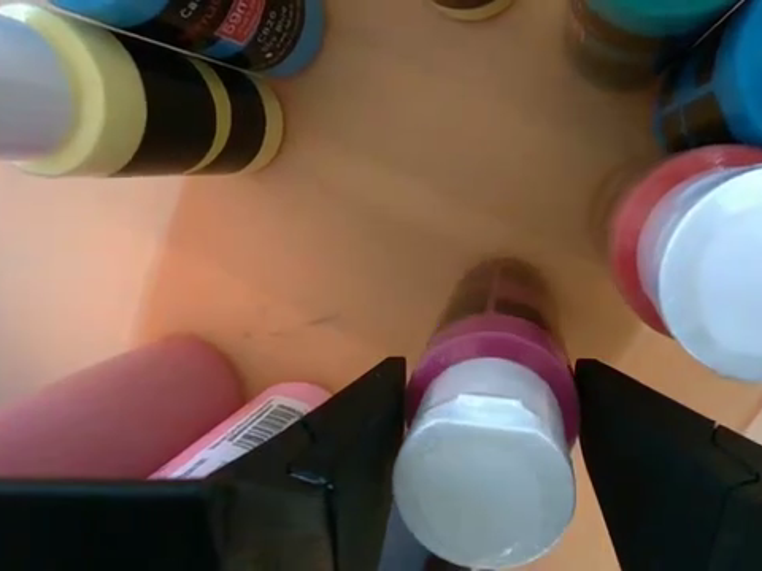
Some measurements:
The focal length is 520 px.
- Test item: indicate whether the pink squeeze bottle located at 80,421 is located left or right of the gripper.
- Should be left.
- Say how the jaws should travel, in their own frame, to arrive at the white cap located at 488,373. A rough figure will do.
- The fingertips need to go 0cm left, 1cm up and 2cm back.
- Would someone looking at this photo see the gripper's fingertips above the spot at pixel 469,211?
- No.
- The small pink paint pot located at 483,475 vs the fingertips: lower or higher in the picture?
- The small pink paint pot located at 483,475 is lower in the picture.
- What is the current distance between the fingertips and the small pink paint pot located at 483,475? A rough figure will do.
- About 4cm straight-line.
